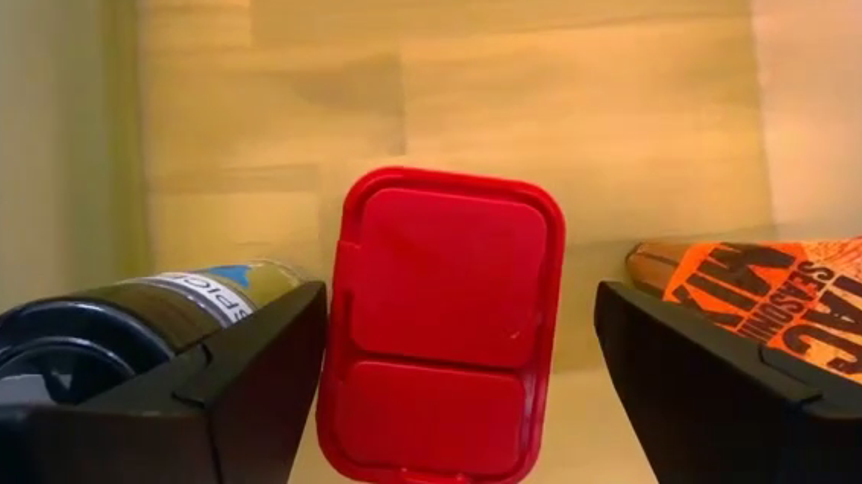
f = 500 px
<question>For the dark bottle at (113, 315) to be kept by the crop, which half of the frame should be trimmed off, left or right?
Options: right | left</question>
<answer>right</answer>
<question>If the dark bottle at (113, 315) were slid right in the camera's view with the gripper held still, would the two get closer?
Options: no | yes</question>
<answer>yes</answer>
